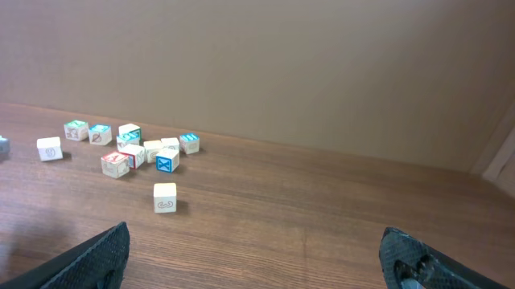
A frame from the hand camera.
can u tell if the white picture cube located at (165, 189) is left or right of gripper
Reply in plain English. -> Left, judging by the image.
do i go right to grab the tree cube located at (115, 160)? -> no
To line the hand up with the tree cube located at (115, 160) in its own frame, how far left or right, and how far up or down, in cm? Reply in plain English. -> The in-plane displacement from the gripper axis to the tree cube located at (115, 160) amounts to 22.8cm to the left and 12.9cm down.
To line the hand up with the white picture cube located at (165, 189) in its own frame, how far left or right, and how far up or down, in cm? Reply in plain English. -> Move the gripper 12.8cm to the left and 14.0cm down.
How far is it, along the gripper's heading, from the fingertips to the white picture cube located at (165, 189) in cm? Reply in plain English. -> About 23.4cm, forward only.
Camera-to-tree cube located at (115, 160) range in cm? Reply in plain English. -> Close to 42.0cm.
